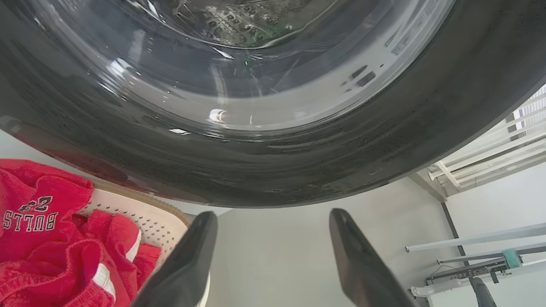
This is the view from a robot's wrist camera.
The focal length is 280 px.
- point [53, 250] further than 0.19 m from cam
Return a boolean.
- True
